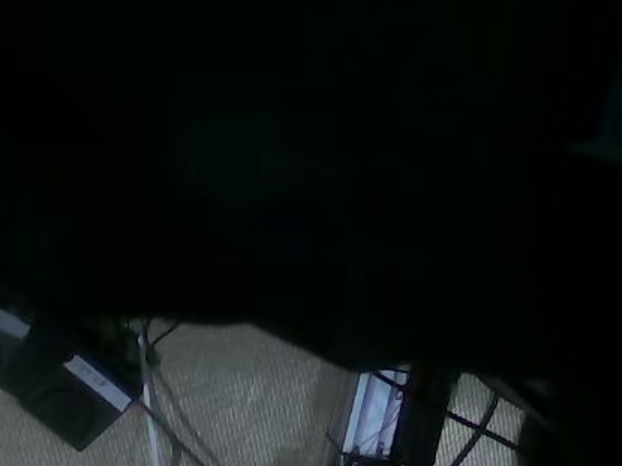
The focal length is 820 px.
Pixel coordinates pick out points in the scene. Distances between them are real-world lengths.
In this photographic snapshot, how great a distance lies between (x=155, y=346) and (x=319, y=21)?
837 millimetres

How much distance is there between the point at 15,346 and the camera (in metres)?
0.886

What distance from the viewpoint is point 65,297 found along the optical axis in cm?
15.4

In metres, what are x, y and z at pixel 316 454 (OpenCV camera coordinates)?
(0.005, 0.276, 1.020)

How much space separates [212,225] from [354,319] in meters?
0.037

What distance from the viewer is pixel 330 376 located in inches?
39.79

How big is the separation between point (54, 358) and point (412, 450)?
17.64 inches

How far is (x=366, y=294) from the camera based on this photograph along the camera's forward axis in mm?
169

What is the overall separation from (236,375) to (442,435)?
289mm

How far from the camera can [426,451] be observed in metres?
1.017

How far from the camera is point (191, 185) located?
0.154m

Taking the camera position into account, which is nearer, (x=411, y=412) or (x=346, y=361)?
(x=346, y=361)

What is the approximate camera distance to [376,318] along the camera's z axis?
0.171 metres

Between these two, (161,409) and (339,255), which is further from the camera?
(161,409)

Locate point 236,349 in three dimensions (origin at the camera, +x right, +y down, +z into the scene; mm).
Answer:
(-92, 140, 976)

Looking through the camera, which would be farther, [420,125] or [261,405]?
[261,405]

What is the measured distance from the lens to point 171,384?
962mm

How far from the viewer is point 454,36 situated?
6.37 inches

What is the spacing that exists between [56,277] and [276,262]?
1.70 inches

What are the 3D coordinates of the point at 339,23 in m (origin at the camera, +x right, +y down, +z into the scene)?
(0.005, -0.040, 0.156)

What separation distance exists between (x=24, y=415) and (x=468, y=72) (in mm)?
880
